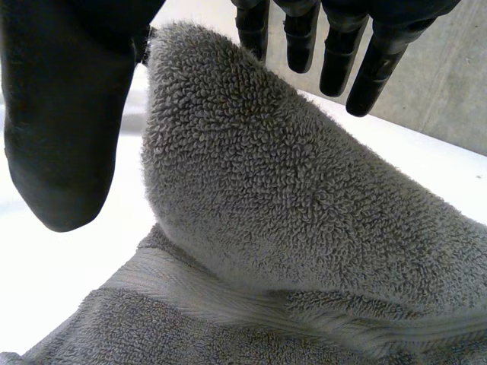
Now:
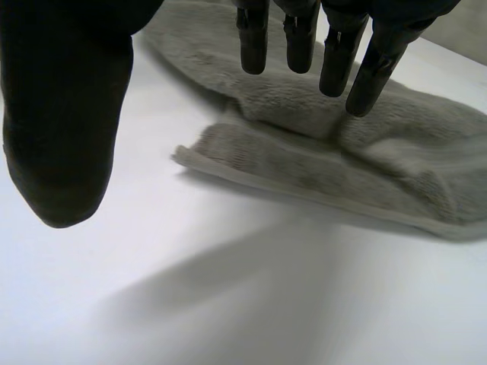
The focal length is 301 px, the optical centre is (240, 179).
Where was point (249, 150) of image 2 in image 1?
[134, 326]
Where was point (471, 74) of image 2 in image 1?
[466, 166]
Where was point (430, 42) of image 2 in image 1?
[417, 133]
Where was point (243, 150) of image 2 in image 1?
[123, 329]
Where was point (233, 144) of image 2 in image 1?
[114, 316]
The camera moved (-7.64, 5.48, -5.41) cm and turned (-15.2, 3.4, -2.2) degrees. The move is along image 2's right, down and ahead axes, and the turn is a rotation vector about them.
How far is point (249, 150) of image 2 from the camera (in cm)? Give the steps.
Match in image 1: (134, 326)
Lens distortion: small
With the camera's turn undone = (134, 326) rotated by (15.2, -3.4, 2.2) degrees = (120, 235)
Parallax in x = 120 − 249 = -129 px
Pixels from centre = 120 − 240 = -120 px
Depth = (focal length × move right − pixels from centre × move ahead) / parallax = (301 × (-7.64) − (-120) × (-5.41)) / (-129) = (-2299.64 − 649.2) / (-129) = -2948.84 / (-129) = 22.9 cm
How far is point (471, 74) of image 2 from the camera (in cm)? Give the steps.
Match in image 1: (466, 166)
Lens distortion: small
With the camera's turn undone = (466, 166) rotated by (15.2, -3.4, 2.2) degrees = (450, 94)
Parallax in x = 450 − 471 = -21 px
Pixels from centre = 450 − 240 = 210 px
Depth = (focal length × move right − pixels from centre × move ahead) / parallax = (301 × (-7.64) − 210 × (-5.41)) / (-21) = (-2299.64 − (-1136.1)) / (-21) = -1163.54 / (-21) = 55.4 cm
